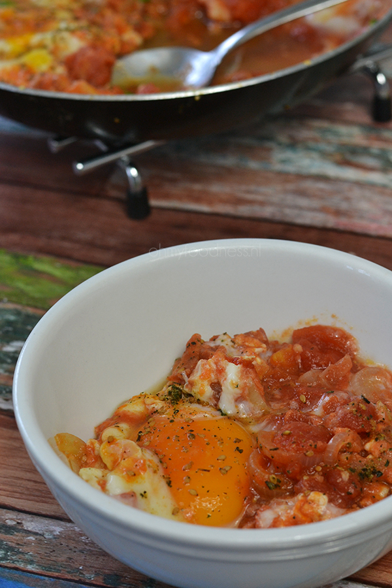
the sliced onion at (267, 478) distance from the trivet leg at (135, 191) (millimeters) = 216
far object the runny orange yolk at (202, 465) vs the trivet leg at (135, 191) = trivet leg
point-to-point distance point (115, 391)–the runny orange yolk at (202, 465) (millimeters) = 57
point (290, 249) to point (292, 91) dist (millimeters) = 136
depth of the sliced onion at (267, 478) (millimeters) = 292
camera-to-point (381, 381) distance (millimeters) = 321
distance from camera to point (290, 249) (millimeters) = 346
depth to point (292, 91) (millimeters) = 455
